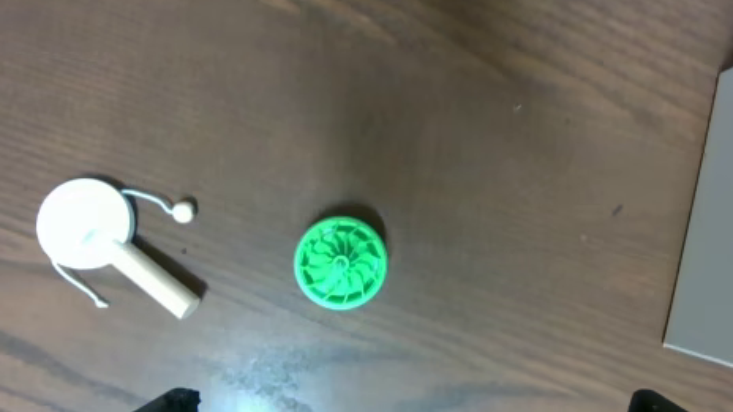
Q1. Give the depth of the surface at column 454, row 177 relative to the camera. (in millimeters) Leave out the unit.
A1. 318

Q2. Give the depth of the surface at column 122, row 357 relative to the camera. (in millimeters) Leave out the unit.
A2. 303

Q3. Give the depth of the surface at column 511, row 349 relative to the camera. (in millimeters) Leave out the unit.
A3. 311

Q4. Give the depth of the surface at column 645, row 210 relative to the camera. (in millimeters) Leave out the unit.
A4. 321

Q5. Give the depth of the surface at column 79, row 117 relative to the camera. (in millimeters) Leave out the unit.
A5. 313

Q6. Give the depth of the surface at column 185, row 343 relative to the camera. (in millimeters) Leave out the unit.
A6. 304

